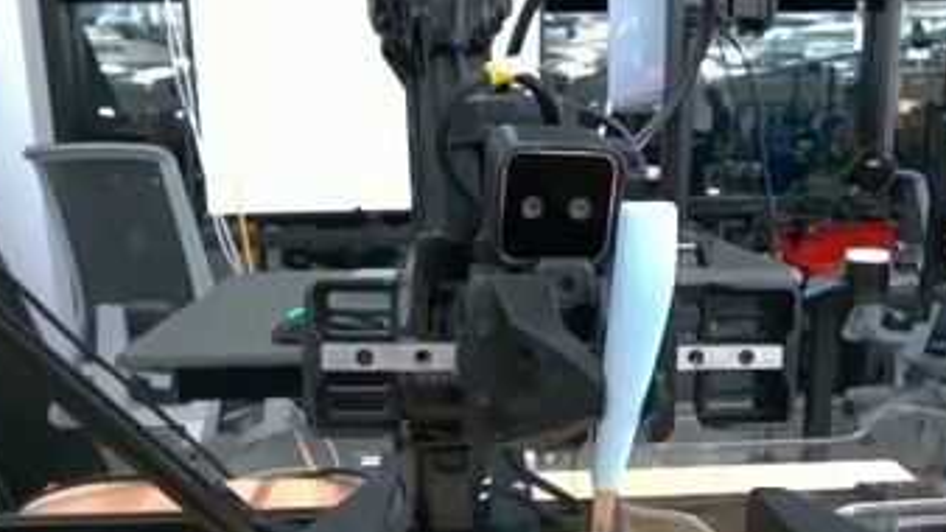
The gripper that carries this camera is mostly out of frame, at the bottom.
1. What's the approach distance from the fingertips to the light-blue handle, in mm? Return JSON.
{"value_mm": 124}
2. am I lined up on the light-blue handle to within 11 millimetres
Return JSON.
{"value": false}
